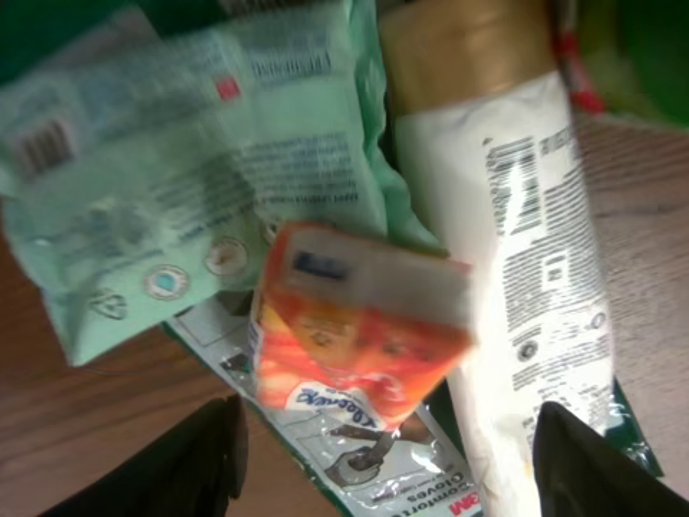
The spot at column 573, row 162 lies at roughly 13 cm from the camera.
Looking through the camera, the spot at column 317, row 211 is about 13 cm away.
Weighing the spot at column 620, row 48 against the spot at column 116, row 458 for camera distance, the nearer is the spot at column 620, row 48.
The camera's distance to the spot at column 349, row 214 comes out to 12 cm.
